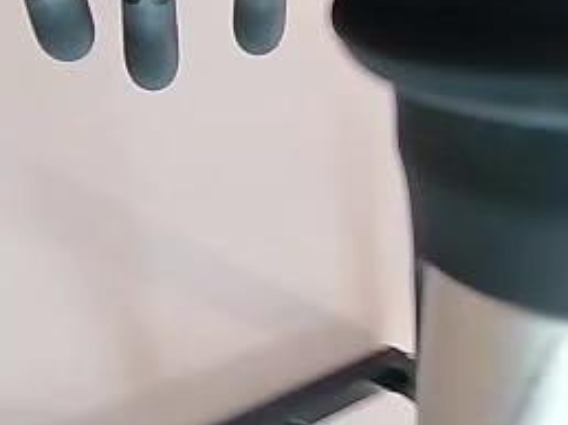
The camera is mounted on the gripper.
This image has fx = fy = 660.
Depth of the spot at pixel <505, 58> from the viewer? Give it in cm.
4.9 cm
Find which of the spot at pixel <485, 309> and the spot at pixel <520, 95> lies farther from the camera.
the spot at pixel <485, 309>
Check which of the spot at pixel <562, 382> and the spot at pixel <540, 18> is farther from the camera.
the spot at pixel <562, 382>
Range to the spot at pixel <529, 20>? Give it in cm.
4.8 cm
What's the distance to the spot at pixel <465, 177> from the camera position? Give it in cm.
6.5 cm
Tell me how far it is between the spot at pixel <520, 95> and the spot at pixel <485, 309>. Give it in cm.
3.2 cm
